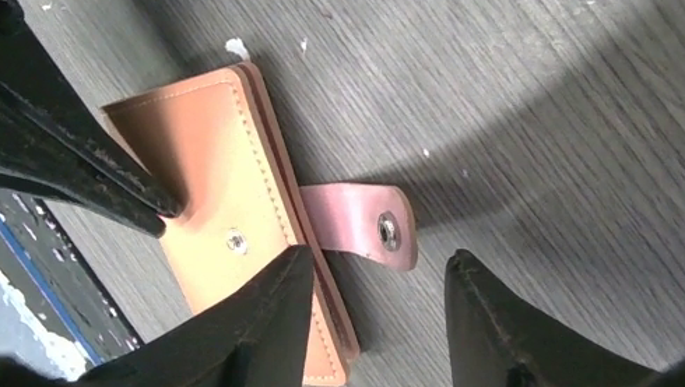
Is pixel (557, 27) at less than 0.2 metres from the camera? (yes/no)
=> Yes
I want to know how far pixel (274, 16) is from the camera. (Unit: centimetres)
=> Approximately 16.7 centimetres
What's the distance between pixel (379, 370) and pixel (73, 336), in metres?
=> Approximately 0.244 metres
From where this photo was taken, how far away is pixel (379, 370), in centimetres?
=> Approximately 20.5 centimetres
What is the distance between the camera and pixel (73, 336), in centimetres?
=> Approximately 37.5 centimetres
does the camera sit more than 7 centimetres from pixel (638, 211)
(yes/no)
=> Yes
